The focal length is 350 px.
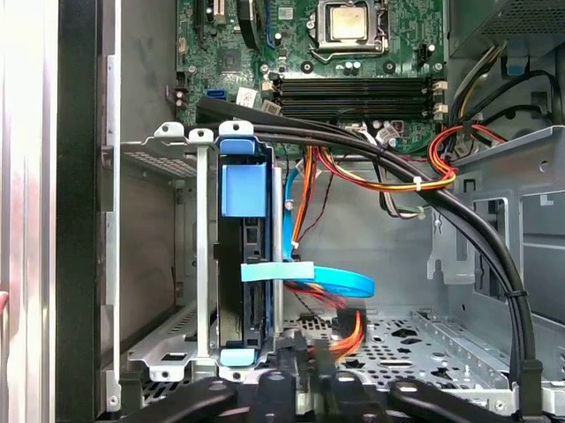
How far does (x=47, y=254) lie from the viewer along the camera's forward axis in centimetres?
33.6

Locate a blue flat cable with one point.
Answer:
[341,284]

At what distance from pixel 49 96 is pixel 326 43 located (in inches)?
10.67

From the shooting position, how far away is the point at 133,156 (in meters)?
0.215

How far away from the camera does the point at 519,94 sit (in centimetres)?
32.1

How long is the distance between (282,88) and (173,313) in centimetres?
22.2

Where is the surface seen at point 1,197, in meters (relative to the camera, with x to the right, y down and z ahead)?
(-0.275, -0.018, 0.337)

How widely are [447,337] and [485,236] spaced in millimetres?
79

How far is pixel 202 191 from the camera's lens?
0.178 meters

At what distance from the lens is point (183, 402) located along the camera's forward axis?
9.6 cm

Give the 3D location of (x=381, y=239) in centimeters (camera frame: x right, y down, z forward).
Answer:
(9.3, 2.2, 32.8)

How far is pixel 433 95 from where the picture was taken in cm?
29.9

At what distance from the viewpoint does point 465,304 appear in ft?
0.926

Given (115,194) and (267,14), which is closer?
(115,194)

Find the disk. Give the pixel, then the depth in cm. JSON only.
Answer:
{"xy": [253, 291], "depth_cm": 17.9}

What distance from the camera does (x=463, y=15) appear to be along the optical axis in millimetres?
298

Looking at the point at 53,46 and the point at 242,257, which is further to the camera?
the point at 53,46

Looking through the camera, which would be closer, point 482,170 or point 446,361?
point 446,361

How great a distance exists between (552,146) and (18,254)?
0.436 metres
